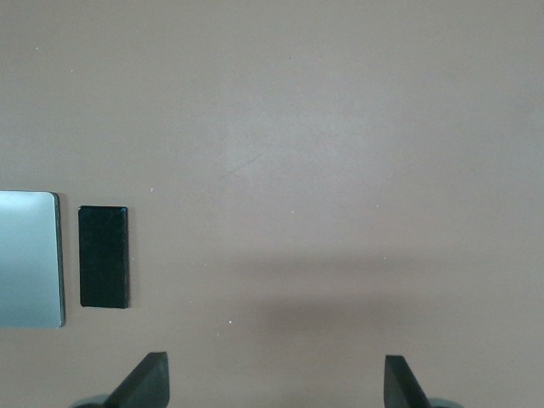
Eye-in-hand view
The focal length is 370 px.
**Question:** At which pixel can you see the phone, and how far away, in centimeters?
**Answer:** (103, 257), 55.7 cm

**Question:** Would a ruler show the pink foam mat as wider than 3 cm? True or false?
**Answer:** not found

